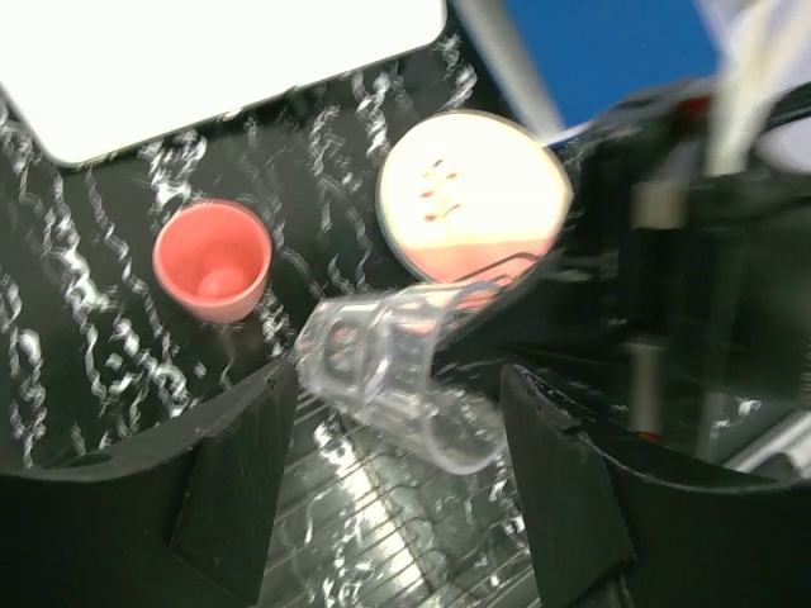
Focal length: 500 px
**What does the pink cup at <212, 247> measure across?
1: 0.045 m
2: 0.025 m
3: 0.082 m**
3

